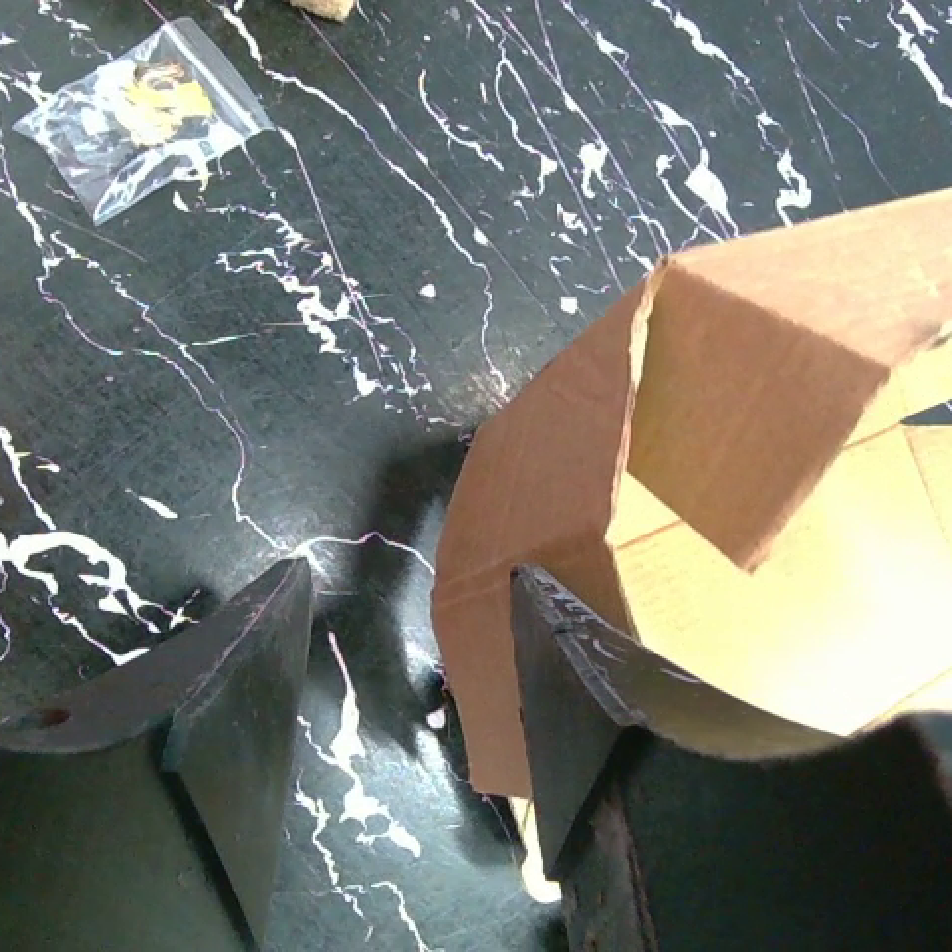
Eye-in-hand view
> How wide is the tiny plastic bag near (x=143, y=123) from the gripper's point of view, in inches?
about 1.5 in
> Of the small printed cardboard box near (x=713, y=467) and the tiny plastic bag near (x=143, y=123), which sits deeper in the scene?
the tiny plastic bag
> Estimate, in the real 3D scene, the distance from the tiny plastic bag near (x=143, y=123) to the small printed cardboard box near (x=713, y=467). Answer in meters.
about 0.176 m
